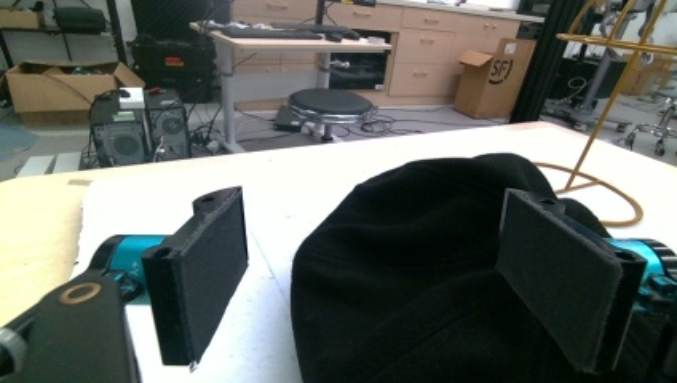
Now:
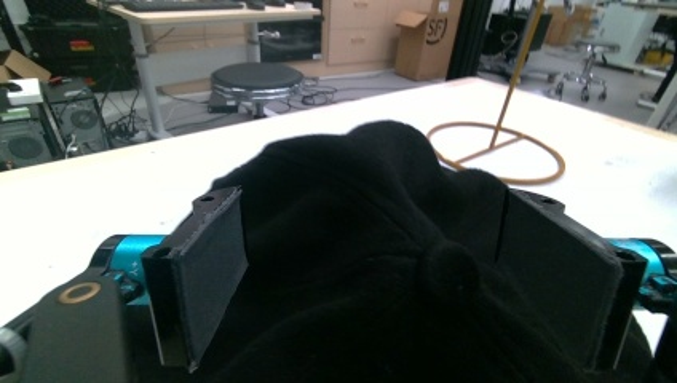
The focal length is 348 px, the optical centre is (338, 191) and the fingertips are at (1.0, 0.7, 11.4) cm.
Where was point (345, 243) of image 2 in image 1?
[486, 238]
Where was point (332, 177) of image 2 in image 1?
[477, 192]
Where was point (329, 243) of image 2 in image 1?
[473, 237]
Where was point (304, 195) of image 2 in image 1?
[453, 202]
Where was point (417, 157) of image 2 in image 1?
[535, 185]
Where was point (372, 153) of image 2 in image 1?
[511, 174]
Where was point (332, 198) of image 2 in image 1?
[477, 206]
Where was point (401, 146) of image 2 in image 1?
[525, 172]
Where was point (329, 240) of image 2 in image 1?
[473, 235]
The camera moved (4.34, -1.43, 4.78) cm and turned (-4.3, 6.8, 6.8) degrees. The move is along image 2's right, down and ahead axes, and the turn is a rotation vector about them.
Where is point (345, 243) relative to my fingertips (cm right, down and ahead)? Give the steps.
In image 1: (486, 238)
Lens distortion: small
With the camera's turn undone = (486, 238) rotated by (4.3, -6.8, -6.8) degrees = (442, 196)
Disparity in x = 442 - 345 = 97 px
Pixels from centre = 442 - 338 = 104 px
Depth = (focal length * move right - pixels from centre * move ahead) / disparity = (348 * 4.34 - 104 * 4.78) / 97 = (1510.32 - 497.12) / 97 = 1013.2 / 97 = 10.4 cm
Right of the camera = (x - centre x) * depth / focal length = (345 - 338) * 10.4 / 348 = 0.2 cm
Down from the camera = (y - centre y) * depth / focal length = (243 - 191) * 10.4 / 348 = 1.6 cm
From the fingertips = (right, down, depth) - fingertips = (0.2, 1.6, 10.4) - (1.0, 0.7, 11.4) = (-0.8, 0.9, -1.0) cm
Between the fingers? yes
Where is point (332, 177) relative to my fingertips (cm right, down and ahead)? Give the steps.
In image 1: (477, 192)
Lens distortion: small
With the camera's turn undone = (477, 192) rotated by (4.3, -6.8, -6.8) degrees = (429, 153)
Disparity in x = 429 - 332 = 97 px
Pixels from centre = 429 - 338 = 91 px
Depth = (focal length * move right - pixels from centre * move ahead) / disparity = (348 * 4.34 - 91 * 4.78) / 97 = (1510.32 - 434.98) / 97 = 1075.34 / 97 = 11.1 cm
Right of the camera = (x - centre x) * depth / focal length = (332 - 338) * 11.1 / 348 = -0.2 cm
Down from the camera = (y - centre y) * depth / focal length = (177 - 191) * 11.1 / 348 = -0.4 cm
From the fingertips = (right, down, depth) - fingertips = (-0.2, -0.4, 11.1) - (1.0, 0.7, 11.4) = (-1.2, -1.1, -0.3) cm
Between the fingers? maybe
